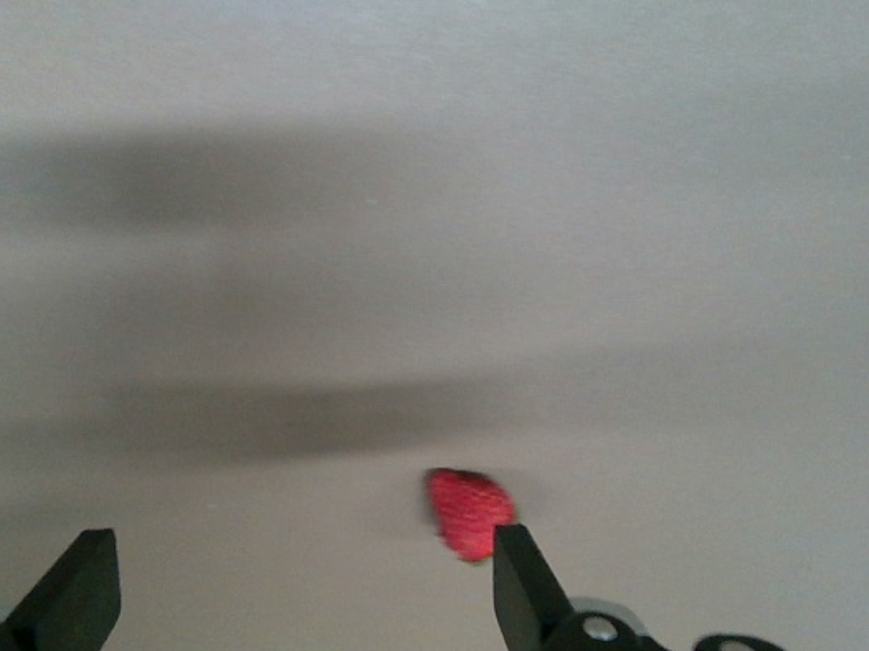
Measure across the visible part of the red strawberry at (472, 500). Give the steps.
Real size ~ 3.0 cm
Opposite edges: (440, 533), (493, 480)
Size in the image = sqrt((493 - 440)**2 + (533 - 480)**2) = 75 px
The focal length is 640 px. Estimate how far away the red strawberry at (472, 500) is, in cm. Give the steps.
Distance = focal length * real size / size in the image = 640 * 3.0 / 75 = 25.6 cm
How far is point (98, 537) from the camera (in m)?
0.142
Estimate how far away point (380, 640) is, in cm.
28.2
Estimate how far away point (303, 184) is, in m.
0.212
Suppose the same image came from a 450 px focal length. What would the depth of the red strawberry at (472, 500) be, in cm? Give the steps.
Distance = focal length * real size / size in the image = 450 * 3.0 / 75 = 18.0 cm
